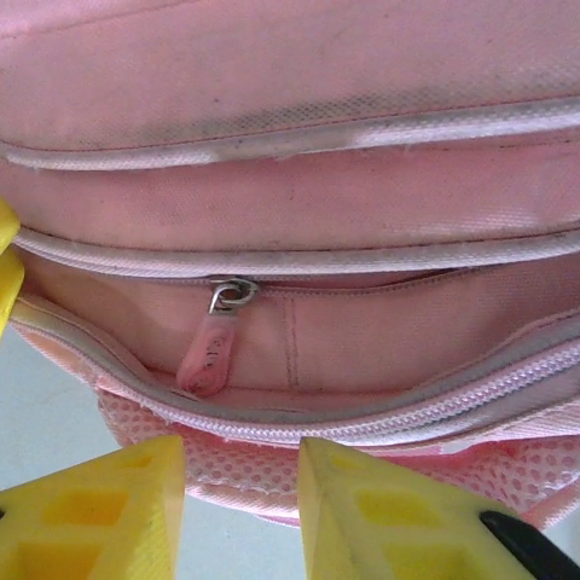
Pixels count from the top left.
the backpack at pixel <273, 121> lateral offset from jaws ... Right by 0.7 centimetres.
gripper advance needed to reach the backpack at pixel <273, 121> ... 3.8 centimetres.
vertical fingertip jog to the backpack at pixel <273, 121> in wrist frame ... Up by 5.9 centimetres.
